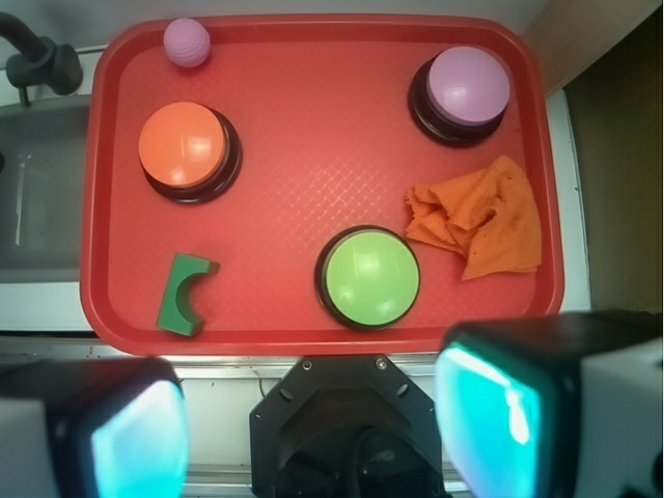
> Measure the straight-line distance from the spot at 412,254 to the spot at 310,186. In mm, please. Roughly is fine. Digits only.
103
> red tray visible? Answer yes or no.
Yes
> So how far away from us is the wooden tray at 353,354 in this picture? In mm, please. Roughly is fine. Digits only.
Can't see any wooden tray
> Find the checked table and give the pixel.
Can't see any checked table
